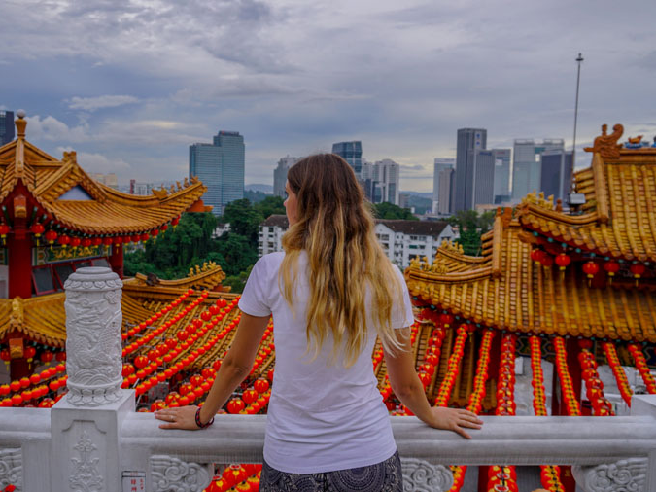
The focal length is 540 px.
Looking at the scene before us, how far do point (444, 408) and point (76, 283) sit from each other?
1.70m

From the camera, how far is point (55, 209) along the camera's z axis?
8.06 m

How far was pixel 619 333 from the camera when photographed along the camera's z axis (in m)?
6.49

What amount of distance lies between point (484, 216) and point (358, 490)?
55.1 metres

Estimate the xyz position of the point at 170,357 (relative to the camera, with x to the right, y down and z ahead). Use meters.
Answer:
(-1.90, 1.34, 6.37)

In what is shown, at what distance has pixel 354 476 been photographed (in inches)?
68.6

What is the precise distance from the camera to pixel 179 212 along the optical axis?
9.81m

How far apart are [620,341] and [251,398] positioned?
459 cm

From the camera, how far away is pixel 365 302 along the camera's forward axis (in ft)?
5.61

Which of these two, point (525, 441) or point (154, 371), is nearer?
point (525, 441)

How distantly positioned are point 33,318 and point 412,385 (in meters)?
7.35

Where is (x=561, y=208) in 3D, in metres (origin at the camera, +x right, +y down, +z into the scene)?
(3.16, -0.51, 7.49)

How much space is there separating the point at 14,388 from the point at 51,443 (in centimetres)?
294

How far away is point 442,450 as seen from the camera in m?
2.37

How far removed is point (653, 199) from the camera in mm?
7183

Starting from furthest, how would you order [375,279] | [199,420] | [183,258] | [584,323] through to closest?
[183,258] → [584,323] → [199,420] → [375,279]

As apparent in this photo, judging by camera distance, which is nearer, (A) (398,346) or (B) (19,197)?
(A) (398,346)

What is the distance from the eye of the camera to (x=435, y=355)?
21.5 ft

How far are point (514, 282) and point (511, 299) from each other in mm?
354

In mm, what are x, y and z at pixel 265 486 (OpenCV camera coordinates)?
(-213, 823, 1825)

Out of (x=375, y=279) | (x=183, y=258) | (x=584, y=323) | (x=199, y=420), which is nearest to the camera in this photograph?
(x=375, y=279)

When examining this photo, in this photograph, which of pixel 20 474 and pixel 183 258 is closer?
pixel 20 474

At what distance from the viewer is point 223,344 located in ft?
26.2
